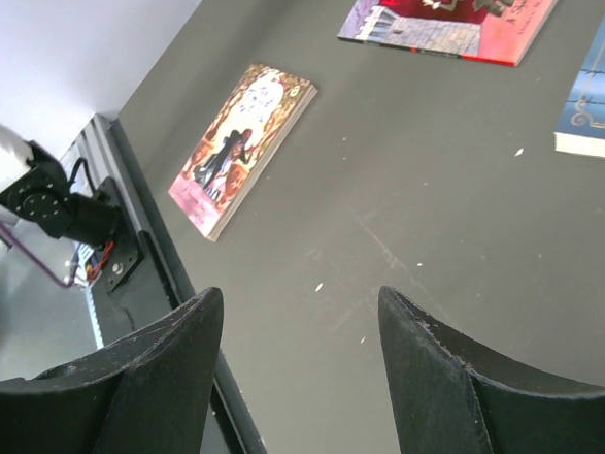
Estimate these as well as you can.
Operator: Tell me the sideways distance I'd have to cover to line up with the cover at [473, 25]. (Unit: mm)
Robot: 142 mm right
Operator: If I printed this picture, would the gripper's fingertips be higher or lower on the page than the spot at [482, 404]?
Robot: Higher
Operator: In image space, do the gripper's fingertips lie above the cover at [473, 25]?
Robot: No
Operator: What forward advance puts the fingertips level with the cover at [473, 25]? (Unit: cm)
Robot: Approx. 27.4 cm
